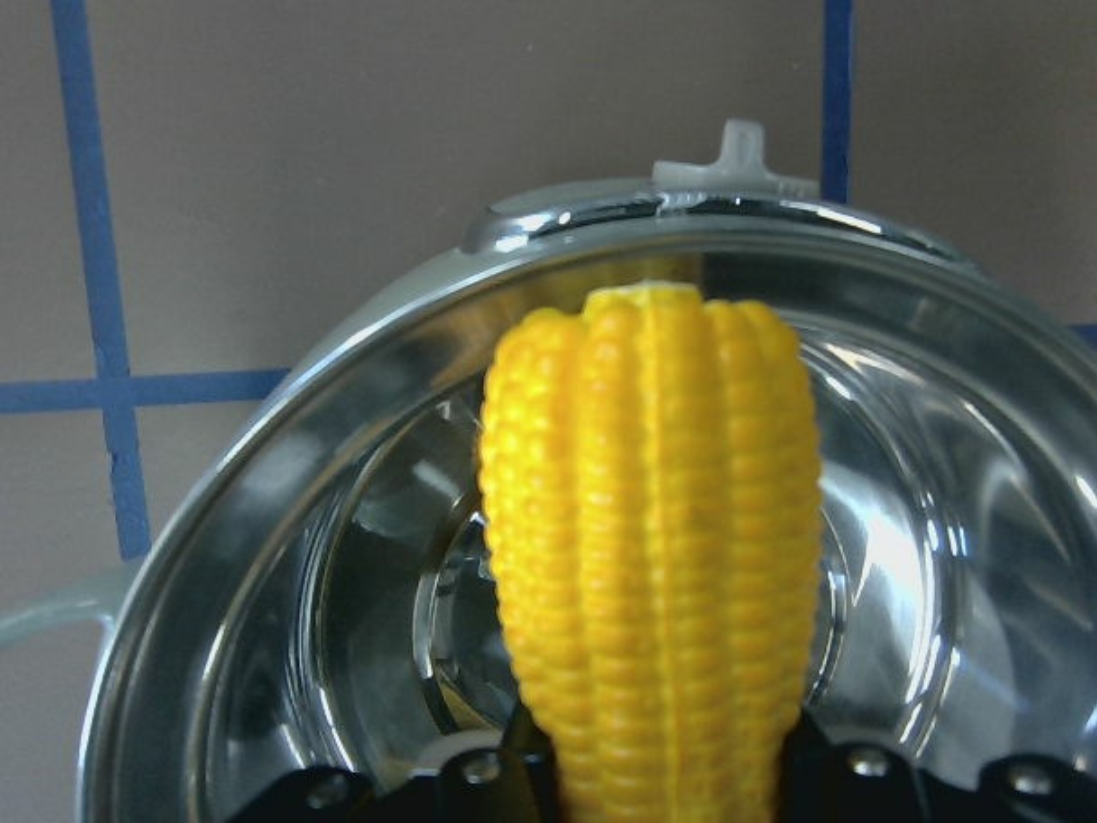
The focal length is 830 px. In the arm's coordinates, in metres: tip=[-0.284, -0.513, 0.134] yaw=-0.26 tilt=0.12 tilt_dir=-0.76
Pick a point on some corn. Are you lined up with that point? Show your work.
Corn: at (652, 497)
Going straight down, the gripper lands at: (576, 494)
Offset right in the image ≈ -0.007 m (measured parallel to the ground, though from here the point appears right of the landing spot)
Offset up in the image ≈ 0.051 m
Image right, in the arm's axes = (cos(yaw), sin(yaw)) = (cos(-0.26), sin(-0.26)) = (0.966, -0.257)
Image up, in the arm's axes = (-sin(yaw), cos(yaw)) = (0.257, 0.966)
Move = offset right × image right + offset up × image up = -0.007 × (0.966, -0.257) + 0.051 × (0.257, 0.966) = (0.006, 0.051) m
Target = tip + move = (-0.284, -0.513) + (0.006, 0.051) = (-0.278, -0.462) m
Distance to move = √(0.006² + 0.051²) = 0.051 m
Lined up (within 0.02 m)? 0.051 ≥ 0.02, so no
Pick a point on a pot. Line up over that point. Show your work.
Pot: at (307, 623)
Going straight down, the gripper lands at: (576, 494)
Offset right in the image ≈ -0.078 m
Offset up in the image ≈ -0.013 m
Image right, in the arm's axes = (cos(yaw), sin(yaw)) = (cos(-0.26), sin(-0.26)) = (0.966, -0.257)
Image up, in the arm's axes = (-sin(yaw), cos(yaw)) = (0.257, 0.966)
Move = offset right × image right + offset up × image up = -0.078 × (0.966, -0.257) + (-0.013) × (0.257, 0.966) = (-0.079, 0.007) m
Target = tip + move = (-0.284, -0.513) + (-0.079, 0.007) = (-0.363, -0.506) m
Distance to move = √((-0.079)² + 0.007²) = 0.079 m
Lined up before moving (within 0.02 m)? 0.079 ≥ 0.02, so no
